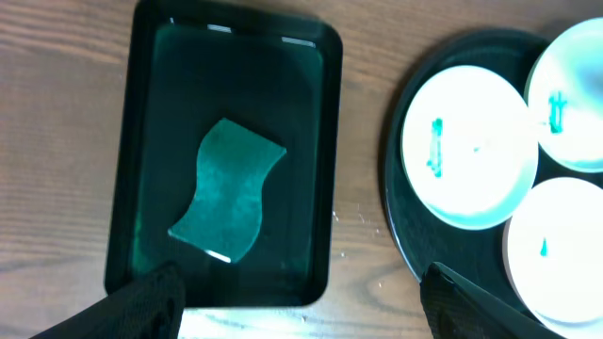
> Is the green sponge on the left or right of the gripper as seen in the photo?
left
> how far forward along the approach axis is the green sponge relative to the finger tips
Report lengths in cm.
17.6 cm
